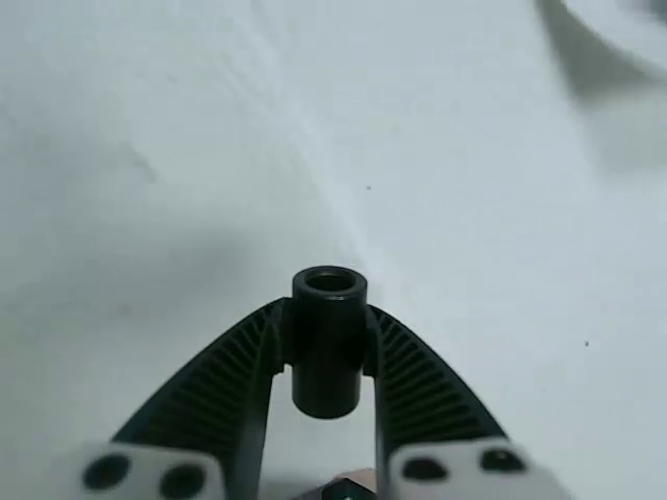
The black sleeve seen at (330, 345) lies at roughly 12.8 centimeters from the camera.
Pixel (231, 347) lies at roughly 11.4 centimeters from the camera.
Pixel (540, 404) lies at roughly 20.7 centimeters from the camera.
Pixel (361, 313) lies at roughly 13.0 centimeters from the camera.
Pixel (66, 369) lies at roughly 20.3 centimeters from the camera.
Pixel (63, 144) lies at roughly 18.7 centimeters from the camera.
